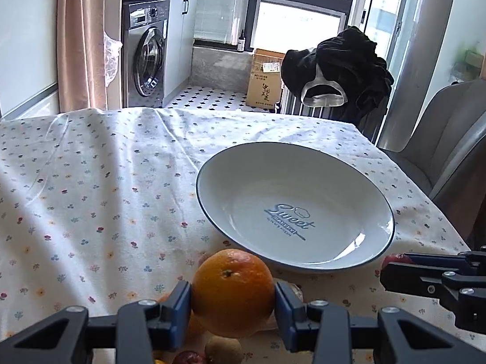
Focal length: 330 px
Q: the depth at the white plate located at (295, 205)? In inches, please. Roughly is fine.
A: The camera is 14 in from the white plate located at (295, 205).
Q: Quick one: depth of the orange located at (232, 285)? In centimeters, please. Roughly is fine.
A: Maybe 13 cm.
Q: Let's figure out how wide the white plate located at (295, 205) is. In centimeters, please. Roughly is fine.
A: The white plate located at (295, 205): about 20 cm.
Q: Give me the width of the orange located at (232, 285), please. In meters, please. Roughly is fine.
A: Around 0.03 m across.
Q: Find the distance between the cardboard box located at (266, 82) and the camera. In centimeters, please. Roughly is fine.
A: 237 cm.
